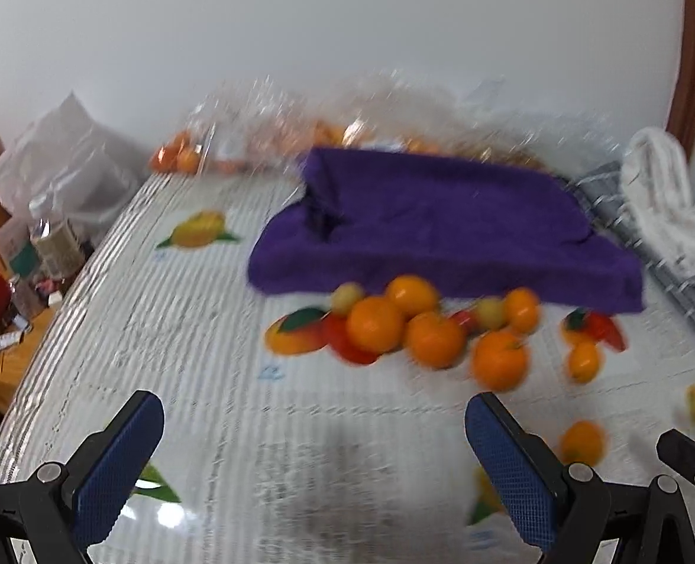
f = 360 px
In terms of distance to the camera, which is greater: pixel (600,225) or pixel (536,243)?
Pixel (600,225), I'd say.
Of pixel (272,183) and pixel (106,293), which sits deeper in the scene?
Farther: pixel (272,183)
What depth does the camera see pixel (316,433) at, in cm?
Estimated at 20.3 centimeters.
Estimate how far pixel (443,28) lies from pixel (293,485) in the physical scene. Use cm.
Straight line: 57.8 centimeters.
